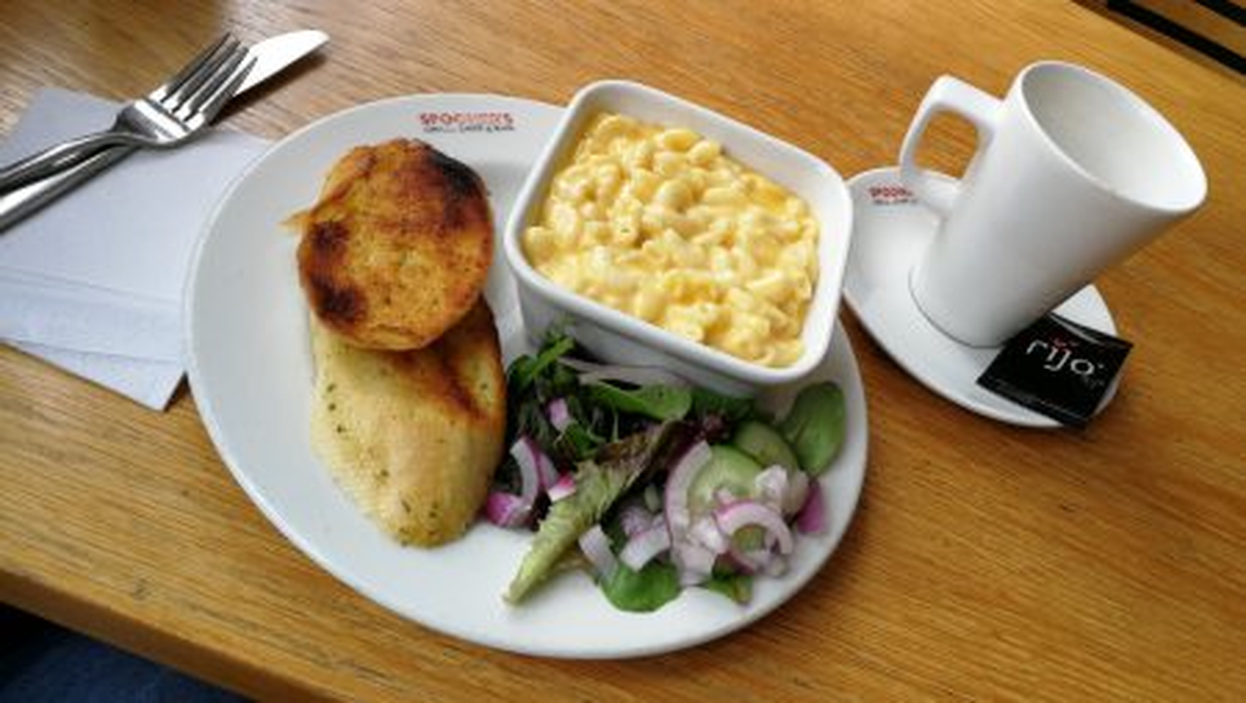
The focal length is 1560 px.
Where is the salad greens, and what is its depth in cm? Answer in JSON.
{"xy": [654, 477], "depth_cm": 59.5}
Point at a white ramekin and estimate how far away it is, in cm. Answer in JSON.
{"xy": [640, 333], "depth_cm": 58.3}
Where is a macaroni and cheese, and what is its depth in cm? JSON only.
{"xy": [679, 239], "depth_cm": 61.6}
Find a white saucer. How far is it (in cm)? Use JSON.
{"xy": [906, 322], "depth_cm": 69.4}
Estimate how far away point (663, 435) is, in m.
0.59
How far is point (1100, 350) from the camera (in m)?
0.69
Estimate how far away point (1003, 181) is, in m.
0.63
